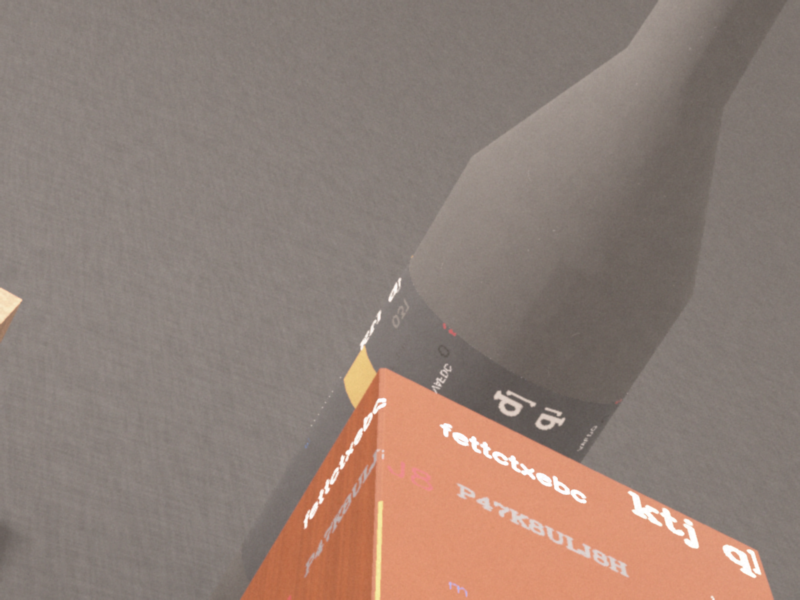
which is nearer, pixel (x=510, y=554) or pixel (x=47, y=560)
Format: JSON
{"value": "pixel (x=510, y=554)"}
which is nearer, pixel (x=138, y=162) or pixel (x=77, y=9)
Format: JSON
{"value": "pixel (x=138, y=162)"}
which is nearer, pixel (x=772, y=146) or pixel (x=233, y=464)
Format: JSON
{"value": "pixel (x=233, y=464)"}
